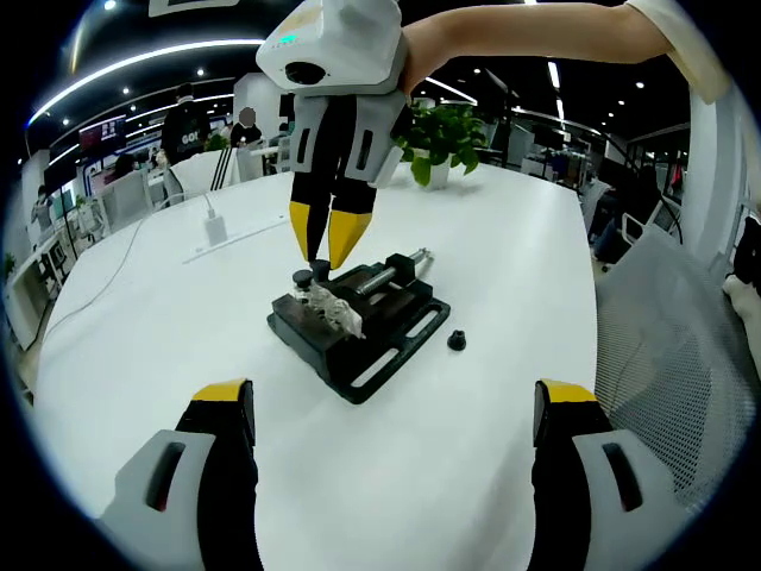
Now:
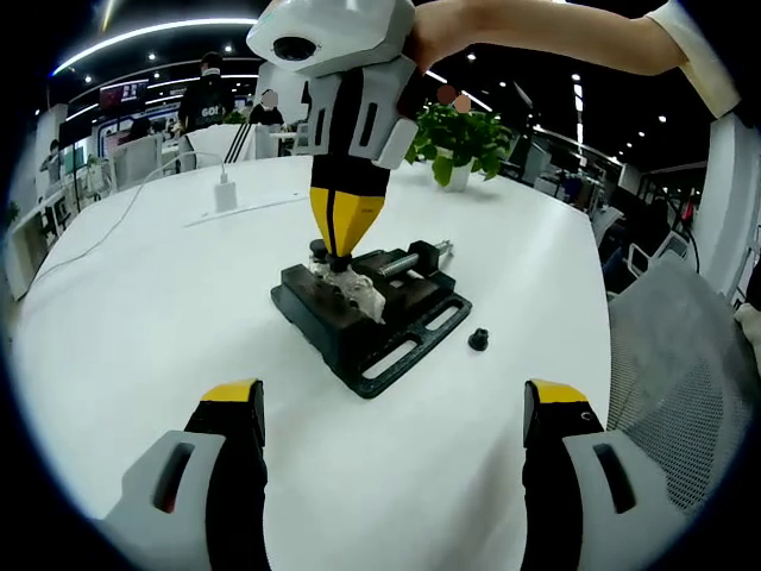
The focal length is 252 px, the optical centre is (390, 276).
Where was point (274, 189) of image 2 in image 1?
[260, 214]
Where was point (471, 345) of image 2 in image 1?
[450, 346]
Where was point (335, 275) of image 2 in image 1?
[318, 301]
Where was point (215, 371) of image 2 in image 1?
hidden
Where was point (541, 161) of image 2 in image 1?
[525, 142]
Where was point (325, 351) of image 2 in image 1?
[318, 367]
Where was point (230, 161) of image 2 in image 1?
[216, 188]
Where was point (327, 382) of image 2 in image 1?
[321, 395]
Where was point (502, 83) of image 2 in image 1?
[476, 70]
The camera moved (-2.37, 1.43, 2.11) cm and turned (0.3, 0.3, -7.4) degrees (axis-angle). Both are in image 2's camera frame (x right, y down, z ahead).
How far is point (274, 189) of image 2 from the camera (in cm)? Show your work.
In image 1: (260, 214)
Lens distortion: too large to triangulate
Depth by eye ≈ 50.5 cm
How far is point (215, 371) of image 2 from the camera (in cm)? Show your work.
In image 1: hidden, so can't triangulate
Depth by eye ≈ 14.0 cm
